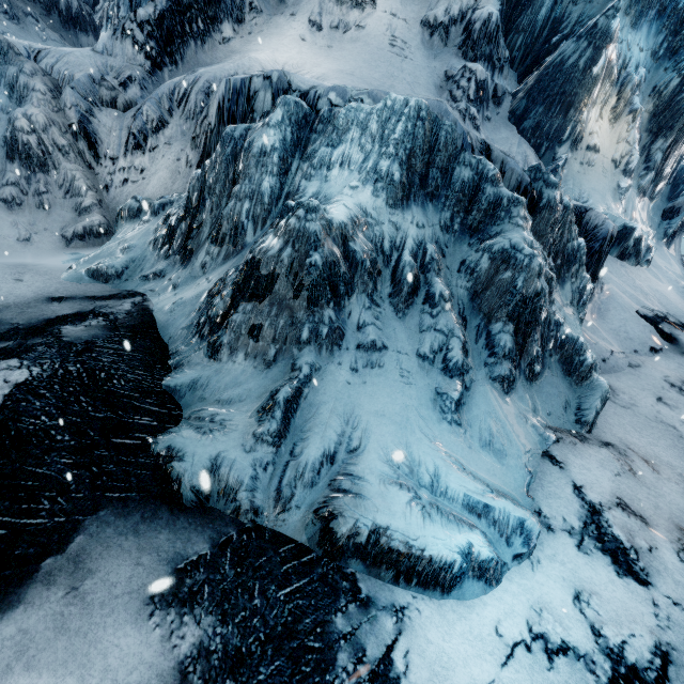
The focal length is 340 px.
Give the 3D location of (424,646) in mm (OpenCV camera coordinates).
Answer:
(968, 3555, 3998)

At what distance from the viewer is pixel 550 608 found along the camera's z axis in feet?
14.9

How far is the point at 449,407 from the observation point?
6.05 meters

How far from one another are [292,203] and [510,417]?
20.4 ft

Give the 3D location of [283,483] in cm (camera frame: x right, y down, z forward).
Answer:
(-82, 198, 479)

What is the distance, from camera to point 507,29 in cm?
1683

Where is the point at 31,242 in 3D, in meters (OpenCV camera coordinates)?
(-8.58, -2.76, 9.45)

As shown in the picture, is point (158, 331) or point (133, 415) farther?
point (158, 331)

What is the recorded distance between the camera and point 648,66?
16469 millimetres

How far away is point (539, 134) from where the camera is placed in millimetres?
15688

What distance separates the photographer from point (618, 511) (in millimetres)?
5750

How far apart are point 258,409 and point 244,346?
1.29 m

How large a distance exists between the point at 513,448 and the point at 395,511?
3044mm

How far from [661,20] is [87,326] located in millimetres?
26390

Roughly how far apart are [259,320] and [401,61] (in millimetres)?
15173

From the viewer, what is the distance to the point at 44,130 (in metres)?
9.60

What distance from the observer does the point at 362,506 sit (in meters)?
4.50

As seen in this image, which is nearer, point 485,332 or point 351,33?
point 485,332

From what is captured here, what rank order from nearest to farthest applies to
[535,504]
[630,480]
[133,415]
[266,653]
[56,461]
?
[266,653] → [56,461] → [133,415] → [535,504] → [630,480]

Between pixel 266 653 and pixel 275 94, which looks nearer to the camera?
pixel 266 653

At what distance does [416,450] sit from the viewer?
17.8ft

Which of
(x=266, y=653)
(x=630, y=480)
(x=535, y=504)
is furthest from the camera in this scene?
(x=630, y=480)

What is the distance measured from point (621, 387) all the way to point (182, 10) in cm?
1861
